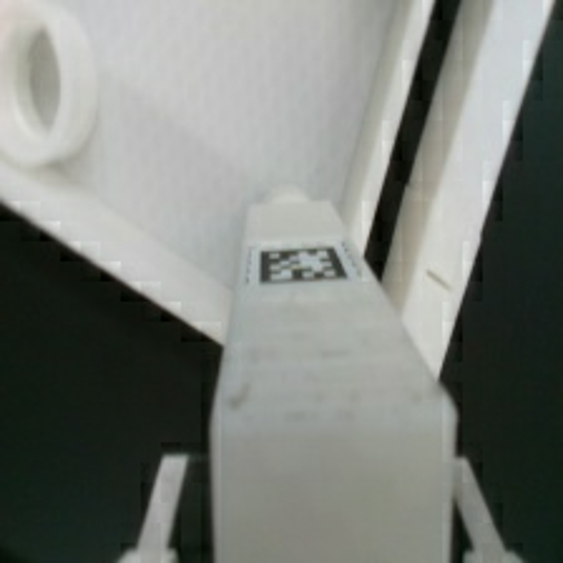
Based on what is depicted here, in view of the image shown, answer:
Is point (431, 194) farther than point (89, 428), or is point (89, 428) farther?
point (89, 428)

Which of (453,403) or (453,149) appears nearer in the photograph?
(453,149)

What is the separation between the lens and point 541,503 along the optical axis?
20.2cm

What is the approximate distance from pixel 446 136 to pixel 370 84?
34mm

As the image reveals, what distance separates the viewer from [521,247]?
18.4 cm

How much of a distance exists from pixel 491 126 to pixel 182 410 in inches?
5.78

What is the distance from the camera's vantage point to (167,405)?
0.609 feet

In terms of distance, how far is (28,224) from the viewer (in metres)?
0.172

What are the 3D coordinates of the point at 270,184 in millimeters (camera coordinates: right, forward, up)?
(-7, 174, 23)

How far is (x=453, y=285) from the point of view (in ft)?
0.510

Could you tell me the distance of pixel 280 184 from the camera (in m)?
0.174

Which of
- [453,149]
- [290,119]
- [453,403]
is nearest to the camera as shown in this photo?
[453,149]

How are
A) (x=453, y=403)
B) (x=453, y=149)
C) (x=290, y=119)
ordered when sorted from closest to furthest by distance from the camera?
(x=453, y=149)
(x=290, y=119)
(x=453, y=403)

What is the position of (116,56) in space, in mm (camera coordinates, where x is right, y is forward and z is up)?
(-69, 164, 51)

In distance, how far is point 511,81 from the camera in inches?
5.77

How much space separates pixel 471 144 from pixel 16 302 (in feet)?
0.635

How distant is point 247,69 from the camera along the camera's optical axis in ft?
0.547

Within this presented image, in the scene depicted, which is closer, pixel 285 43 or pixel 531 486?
pixel 285 43

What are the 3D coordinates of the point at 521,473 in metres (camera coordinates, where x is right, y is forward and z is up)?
(0.118, 0.199, -0.055)

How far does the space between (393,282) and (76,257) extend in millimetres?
138

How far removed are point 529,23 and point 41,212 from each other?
0.182m

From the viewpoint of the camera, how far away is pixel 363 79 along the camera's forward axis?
17.0cm

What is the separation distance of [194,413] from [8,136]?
0.097m
